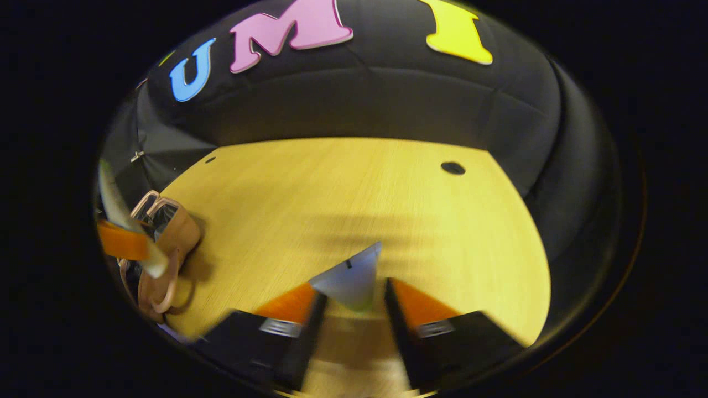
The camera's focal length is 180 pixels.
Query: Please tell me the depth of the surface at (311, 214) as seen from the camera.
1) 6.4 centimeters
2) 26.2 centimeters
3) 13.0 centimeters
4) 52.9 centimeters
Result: 2
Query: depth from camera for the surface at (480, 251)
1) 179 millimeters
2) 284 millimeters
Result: 1
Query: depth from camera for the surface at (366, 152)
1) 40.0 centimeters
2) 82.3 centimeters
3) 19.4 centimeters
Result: 1
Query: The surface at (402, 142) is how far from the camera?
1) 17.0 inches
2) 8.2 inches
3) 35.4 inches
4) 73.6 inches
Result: 1
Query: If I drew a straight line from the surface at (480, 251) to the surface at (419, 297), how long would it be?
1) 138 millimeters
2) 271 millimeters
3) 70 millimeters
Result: 1
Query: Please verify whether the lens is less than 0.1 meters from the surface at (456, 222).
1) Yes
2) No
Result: 2
